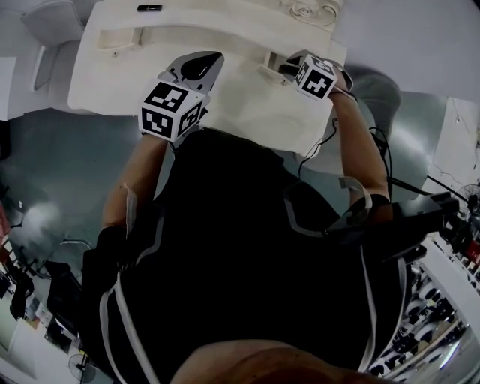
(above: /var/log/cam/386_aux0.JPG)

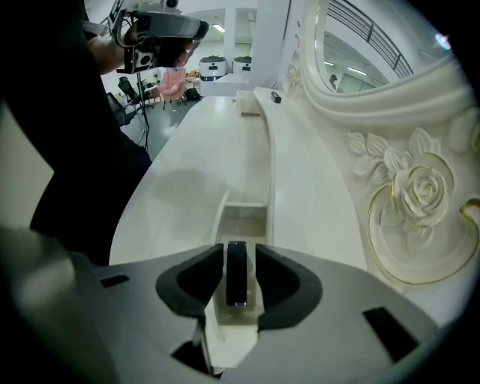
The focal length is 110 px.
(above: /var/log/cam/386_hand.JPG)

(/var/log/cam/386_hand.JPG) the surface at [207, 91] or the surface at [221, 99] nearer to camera the surface at [221, 99]
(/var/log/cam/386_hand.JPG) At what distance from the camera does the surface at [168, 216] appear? 17.9cm
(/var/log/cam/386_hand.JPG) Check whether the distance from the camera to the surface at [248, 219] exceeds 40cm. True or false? false
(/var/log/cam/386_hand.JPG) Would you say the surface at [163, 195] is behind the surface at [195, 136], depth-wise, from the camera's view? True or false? false
